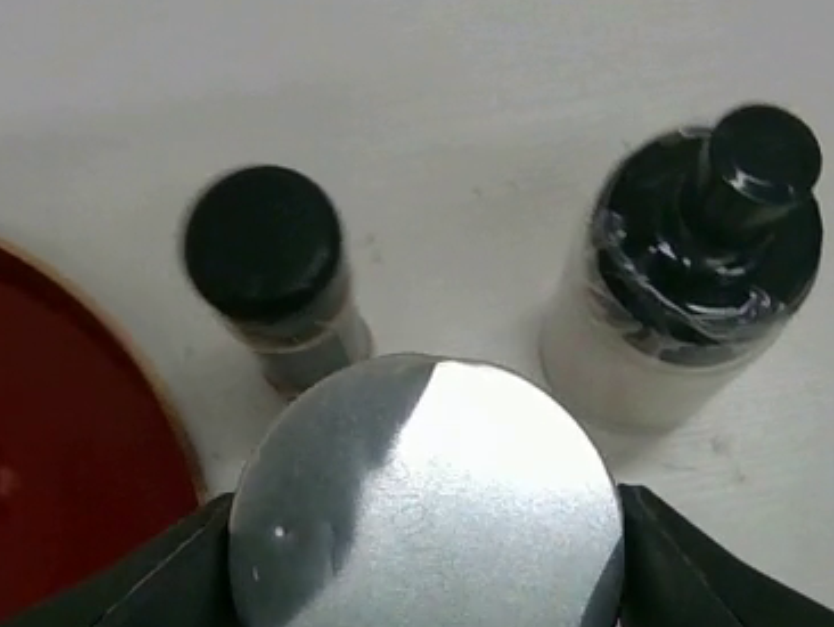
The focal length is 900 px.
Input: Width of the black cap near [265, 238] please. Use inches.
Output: 1.5
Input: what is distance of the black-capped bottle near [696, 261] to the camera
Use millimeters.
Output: 212
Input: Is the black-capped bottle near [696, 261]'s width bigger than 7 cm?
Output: No.
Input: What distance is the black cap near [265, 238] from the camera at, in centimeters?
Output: 22.5
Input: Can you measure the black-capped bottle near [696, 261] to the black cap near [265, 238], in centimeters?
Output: 10.6
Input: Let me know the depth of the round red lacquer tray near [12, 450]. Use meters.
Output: 0.312
